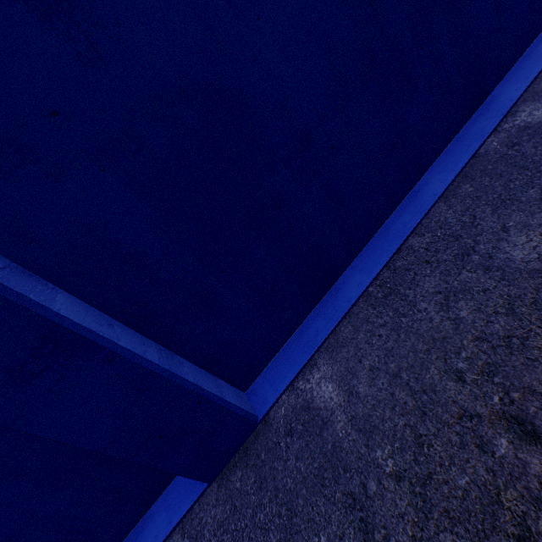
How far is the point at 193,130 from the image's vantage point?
2.65m

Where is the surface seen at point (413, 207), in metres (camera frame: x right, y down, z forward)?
(2.12, -0.95, 4.03)

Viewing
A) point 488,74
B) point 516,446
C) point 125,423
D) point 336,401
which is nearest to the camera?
point 516,446

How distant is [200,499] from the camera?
3.28m

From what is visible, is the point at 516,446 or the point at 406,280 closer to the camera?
the point at 516,446

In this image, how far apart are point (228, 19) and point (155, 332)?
3187mm

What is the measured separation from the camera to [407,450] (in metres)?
2.32

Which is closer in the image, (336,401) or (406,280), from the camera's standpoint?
(336,401)

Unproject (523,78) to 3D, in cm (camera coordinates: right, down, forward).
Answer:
(399, -304, 427)

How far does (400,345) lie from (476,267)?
1.19 metres

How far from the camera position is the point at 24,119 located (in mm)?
2094

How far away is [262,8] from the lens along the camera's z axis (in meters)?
2.64

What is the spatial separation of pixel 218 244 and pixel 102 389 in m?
1.76

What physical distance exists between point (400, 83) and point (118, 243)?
403cm

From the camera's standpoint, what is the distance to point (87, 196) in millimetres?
2398

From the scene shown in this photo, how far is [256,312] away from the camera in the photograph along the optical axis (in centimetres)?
354

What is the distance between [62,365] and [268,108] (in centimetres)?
310

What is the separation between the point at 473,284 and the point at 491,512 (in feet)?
6.27

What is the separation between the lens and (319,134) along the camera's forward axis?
3.28m

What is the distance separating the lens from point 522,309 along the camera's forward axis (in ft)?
7.99

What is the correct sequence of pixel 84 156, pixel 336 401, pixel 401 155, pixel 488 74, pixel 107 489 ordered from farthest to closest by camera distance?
1. pixel 488 74
2. pixel 401 155
3. pixel 107 489
4. pixel 336 401
5. pixel 84 156

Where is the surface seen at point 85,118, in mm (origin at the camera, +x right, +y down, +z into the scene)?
(-1546, -1264, 2254)
